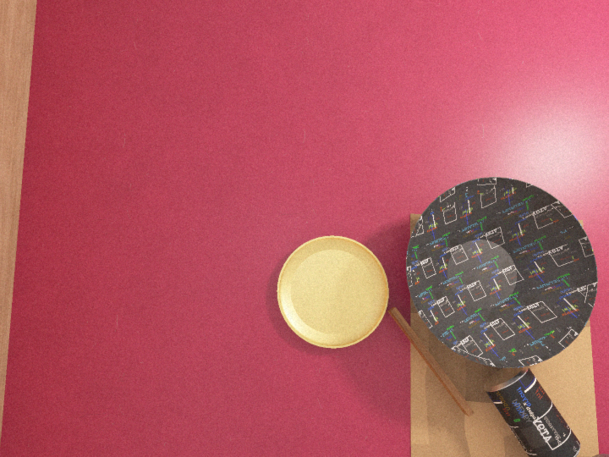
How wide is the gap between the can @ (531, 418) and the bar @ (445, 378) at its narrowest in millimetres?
28
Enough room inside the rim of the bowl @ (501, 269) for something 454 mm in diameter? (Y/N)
N
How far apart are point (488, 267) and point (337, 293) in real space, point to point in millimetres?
228
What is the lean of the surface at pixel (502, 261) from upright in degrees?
90
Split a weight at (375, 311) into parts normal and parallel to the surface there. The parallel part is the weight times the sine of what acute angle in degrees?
22
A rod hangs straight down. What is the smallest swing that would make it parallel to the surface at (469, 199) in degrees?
45
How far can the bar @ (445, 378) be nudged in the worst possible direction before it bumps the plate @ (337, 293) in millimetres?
4
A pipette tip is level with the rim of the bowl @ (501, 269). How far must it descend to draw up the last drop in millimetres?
72
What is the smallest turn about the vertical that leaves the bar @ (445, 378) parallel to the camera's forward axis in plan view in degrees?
36
